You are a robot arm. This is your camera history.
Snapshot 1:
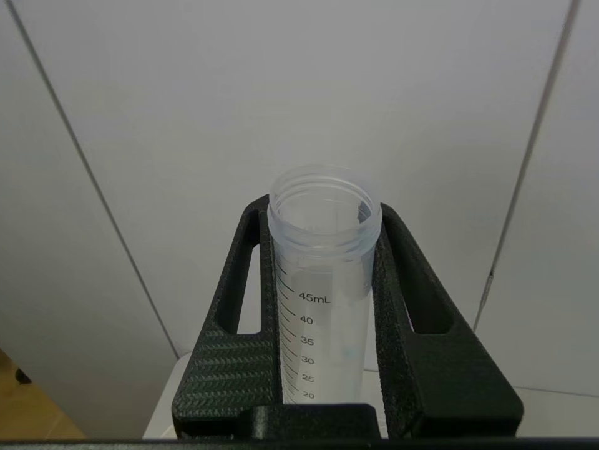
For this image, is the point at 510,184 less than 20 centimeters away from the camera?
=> Nope.
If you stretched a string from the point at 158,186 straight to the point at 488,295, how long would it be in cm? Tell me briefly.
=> Just about 35.6 centimeters.
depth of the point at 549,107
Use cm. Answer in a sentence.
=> I'd estimate 28.5 centimeters.
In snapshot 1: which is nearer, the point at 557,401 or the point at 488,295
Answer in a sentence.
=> The point at 488,295 is the nearer one.
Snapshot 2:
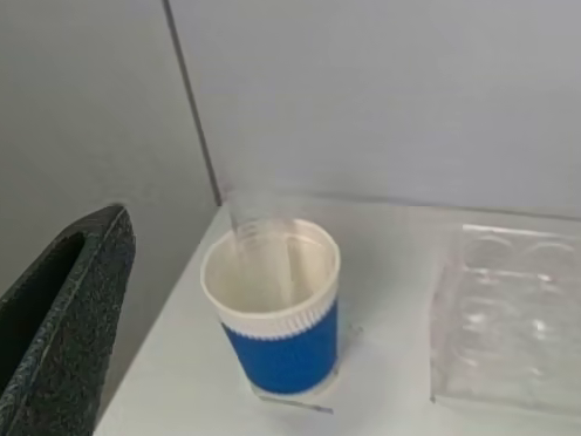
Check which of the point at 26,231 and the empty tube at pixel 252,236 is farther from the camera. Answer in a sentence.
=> My answer is the point at 26,231.
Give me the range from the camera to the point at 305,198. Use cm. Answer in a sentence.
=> I'd estimate 62.3 centimeters.
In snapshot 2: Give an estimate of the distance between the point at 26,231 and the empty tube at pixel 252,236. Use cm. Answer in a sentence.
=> My estimate is 44.0 centimeters.
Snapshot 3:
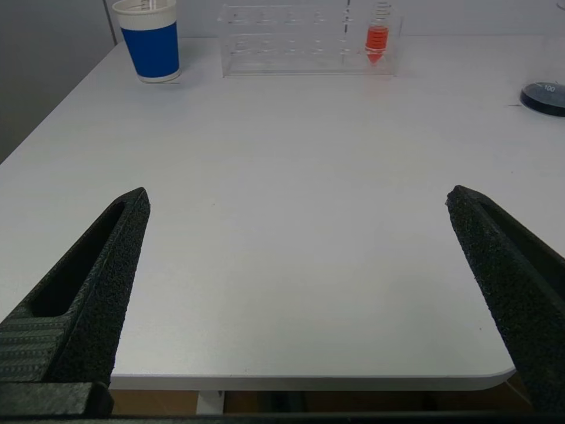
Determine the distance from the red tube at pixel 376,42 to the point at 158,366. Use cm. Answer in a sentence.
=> They're about 45.8 centimeters apart.
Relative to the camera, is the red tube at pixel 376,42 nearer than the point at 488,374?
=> Nope.
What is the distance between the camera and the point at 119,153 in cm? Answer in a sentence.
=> It's about 37.5 centimeters away.
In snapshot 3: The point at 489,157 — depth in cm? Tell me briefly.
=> Around 36.1 centimeters.
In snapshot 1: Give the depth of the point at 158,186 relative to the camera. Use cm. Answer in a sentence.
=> It's 40.5 centimeters away.
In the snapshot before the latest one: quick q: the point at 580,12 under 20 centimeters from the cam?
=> Nope.
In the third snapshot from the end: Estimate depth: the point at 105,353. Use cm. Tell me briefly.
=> 70.7 centimeters from the camera.
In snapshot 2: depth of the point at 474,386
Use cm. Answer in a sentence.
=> I'd estimate 44.8 centimeters.
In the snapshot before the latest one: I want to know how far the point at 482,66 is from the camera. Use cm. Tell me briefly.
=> Maybe 48.6 centimeters.
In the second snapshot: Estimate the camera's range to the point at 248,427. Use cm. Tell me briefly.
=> Roughly 46.9 centimeters.
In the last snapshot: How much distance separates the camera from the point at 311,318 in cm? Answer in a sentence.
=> That's 23.3 centimeters.
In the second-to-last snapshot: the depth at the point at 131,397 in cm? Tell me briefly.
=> Close to 50.1 centimeters.
